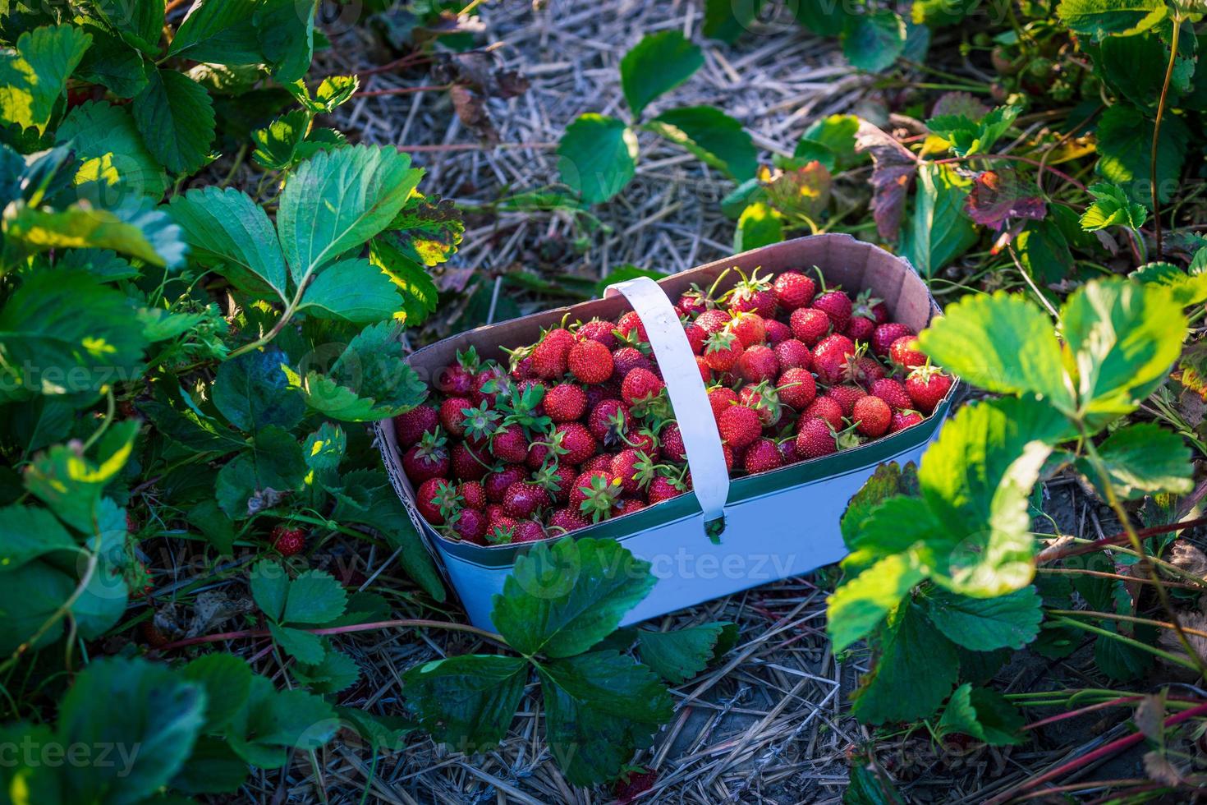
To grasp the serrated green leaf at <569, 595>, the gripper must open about 0.06m.
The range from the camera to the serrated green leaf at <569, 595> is 0.64m.
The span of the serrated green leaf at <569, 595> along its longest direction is 0.09m.
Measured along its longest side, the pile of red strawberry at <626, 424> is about 0.32m.
